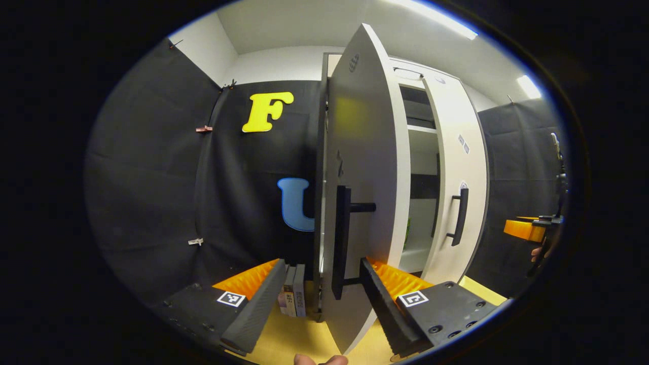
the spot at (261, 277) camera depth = 10.6cm.
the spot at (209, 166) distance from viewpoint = 75.7cm.
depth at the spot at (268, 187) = 83.5cm.
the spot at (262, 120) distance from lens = 84.8cm.
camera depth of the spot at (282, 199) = 84.3cm.
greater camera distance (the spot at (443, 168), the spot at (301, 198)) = The spot at (301, 198).
